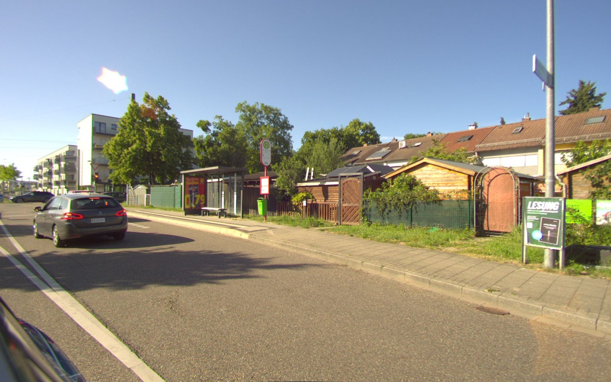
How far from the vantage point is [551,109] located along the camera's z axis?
5.64 m

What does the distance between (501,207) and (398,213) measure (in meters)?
3.08

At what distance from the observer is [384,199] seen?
1163 cm

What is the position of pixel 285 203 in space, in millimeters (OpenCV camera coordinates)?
(-742, 653, 15329)

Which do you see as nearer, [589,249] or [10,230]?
[589,249]

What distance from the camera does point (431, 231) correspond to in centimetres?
1031

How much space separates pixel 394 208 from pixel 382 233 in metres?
2.05

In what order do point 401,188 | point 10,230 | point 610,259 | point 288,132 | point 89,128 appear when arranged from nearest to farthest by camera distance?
1. point 610,259
2. point 401,188
3. point 10,230
4. point 288,132
5. point 89,128

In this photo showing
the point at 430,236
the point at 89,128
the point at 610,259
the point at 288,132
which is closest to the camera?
the point at 610,259

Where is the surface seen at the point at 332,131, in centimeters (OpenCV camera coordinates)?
(486, -877, 4918)

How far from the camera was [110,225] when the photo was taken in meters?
9.01

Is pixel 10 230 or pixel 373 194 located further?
pixel 10 230

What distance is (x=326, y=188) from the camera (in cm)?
1411

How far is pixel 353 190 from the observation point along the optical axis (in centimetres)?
1269

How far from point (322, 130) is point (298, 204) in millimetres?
36379

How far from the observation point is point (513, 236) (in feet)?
30.3

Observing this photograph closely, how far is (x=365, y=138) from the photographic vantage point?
185 ft

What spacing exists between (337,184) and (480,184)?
17.6ft

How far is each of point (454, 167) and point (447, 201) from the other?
1221 mm

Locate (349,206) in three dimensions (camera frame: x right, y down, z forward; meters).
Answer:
(1.97, 0.65, 12.72)

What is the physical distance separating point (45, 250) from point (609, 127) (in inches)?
1301

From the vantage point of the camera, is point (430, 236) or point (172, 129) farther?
point (172, 129)

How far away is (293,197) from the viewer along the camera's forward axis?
49.2ft
